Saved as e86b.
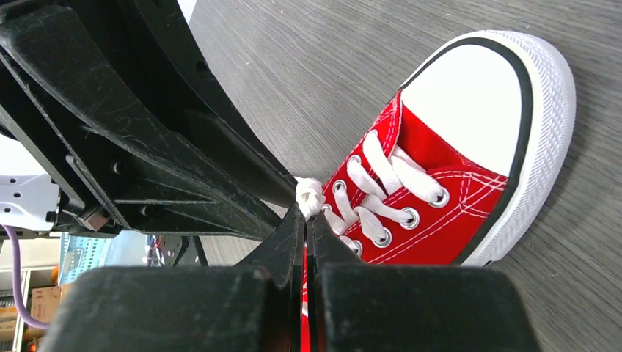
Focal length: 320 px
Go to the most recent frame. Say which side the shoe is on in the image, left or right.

right

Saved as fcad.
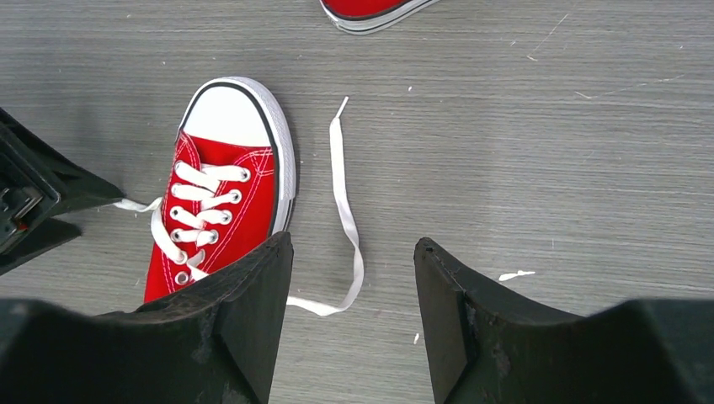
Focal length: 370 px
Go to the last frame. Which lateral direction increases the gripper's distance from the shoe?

right

